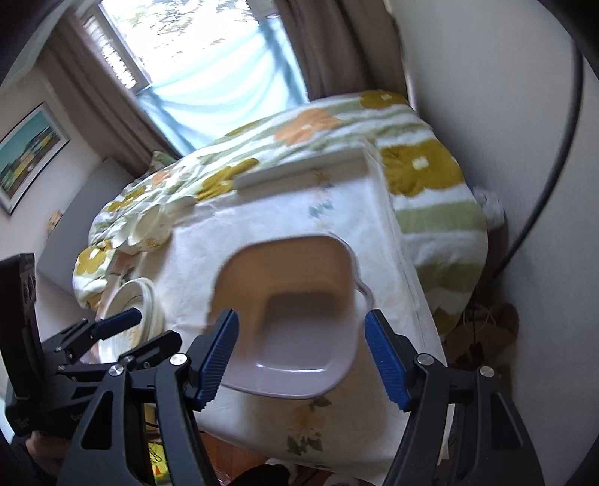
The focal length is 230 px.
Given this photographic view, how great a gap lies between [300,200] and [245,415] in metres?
0.300

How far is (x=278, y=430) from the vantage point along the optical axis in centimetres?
17.5

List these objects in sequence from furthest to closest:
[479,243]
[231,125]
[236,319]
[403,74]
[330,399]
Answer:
[231,125]
[403,74]
[479,243]
[330,399]
[236,319]

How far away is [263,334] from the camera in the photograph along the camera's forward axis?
242mm

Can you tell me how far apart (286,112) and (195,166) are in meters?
0.536

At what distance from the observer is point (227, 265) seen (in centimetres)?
23.3

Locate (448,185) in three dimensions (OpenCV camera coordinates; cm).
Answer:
(35.6, -16.6, 45.2)

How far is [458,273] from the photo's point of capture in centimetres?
41.7

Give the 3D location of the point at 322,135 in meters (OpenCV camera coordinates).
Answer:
(0.083, -0.454, 0.790)

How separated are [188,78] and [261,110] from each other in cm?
57.9

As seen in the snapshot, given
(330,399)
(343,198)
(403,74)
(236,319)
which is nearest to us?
(236,319)

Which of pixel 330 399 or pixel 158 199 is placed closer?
pixel 330 399

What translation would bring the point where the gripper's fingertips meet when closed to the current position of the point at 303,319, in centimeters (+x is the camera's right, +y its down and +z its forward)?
(0.2, 3.2, 10.7)

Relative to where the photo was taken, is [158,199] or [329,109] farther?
[158,199]

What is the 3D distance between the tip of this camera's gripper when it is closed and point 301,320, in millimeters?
112

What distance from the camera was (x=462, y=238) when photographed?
0.399 meters

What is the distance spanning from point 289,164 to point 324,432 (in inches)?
14.63

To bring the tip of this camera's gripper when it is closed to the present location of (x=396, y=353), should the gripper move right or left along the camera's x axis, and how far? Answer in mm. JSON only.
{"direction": "right", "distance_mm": 35}

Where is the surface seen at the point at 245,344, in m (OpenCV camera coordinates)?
(-0.060, 0.098, 0.233)

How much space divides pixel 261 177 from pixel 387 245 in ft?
0.819

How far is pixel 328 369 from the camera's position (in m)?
0.196

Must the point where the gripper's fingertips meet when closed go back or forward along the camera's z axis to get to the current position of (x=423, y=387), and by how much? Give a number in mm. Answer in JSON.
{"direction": "back", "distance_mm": 71}

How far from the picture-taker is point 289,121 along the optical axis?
0.930 meters

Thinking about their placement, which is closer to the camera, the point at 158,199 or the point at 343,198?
the point at 343,198

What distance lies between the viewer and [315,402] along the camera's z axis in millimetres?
184

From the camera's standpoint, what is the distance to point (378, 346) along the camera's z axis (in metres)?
0.092

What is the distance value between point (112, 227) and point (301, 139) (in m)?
1.168
